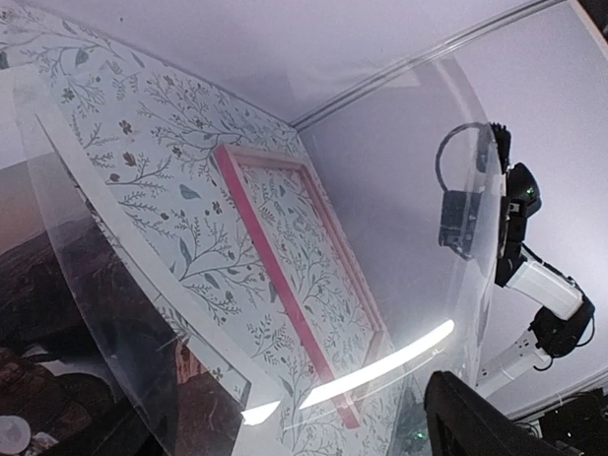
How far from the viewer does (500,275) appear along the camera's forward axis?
420 mm

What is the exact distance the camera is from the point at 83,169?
0.225 meters

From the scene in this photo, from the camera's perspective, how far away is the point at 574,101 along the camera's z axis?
653mm

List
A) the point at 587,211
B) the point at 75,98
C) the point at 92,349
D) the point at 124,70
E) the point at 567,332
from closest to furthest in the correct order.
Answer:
the point at 92,349 → the point at 75,98 → the point at 124,70 → the point at 567,332 → the point at 587,211

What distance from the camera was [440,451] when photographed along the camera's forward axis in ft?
0.268

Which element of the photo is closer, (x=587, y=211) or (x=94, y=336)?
(x=94, y=336)

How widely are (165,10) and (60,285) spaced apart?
0.360 m

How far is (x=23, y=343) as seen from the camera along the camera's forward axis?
0.135m

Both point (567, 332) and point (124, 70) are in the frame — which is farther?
point (567, 332)

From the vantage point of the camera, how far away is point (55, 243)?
7.14 inches

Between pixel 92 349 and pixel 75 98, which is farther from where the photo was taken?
pixel 75 98

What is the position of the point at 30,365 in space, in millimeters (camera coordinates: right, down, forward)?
(-152, 77, 132)

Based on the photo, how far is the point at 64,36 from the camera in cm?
24.3

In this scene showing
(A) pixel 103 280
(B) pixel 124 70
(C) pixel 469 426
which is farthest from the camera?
(B) pixel 124 70

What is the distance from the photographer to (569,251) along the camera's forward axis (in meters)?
0.695

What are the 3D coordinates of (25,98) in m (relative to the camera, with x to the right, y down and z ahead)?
(-0.221, -0.101, 0.188)

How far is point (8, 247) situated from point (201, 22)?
1.285ft

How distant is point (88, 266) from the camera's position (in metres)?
0.198

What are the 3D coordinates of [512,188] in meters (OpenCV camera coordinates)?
(0.270, -0.050, 0.375)

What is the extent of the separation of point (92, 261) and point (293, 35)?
0.491 meters

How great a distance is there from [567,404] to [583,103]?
0.835 m

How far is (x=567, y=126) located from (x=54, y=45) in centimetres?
103.9

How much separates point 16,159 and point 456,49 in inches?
37.56
